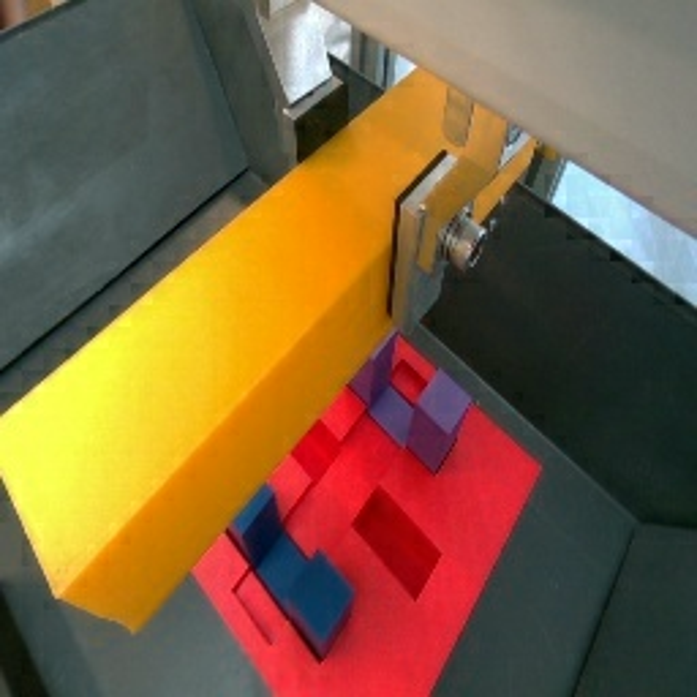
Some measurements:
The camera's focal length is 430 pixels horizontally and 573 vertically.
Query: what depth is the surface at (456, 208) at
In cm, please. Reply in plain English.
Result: Approximately 10.7 cm.
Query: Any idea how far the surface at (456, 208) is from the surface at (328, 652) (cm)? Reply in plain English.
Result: 25.7 cm
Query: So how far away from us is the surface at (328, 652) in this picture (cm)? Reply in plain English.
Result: Roughly 28.6 cm.
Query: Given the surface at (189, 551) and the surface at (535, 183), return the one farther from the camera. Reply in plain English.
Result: The surface at (535, 183) is deeper.
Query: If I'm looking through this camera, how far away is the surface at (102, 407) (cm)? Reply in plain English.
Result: It's about 9.4 cm away.
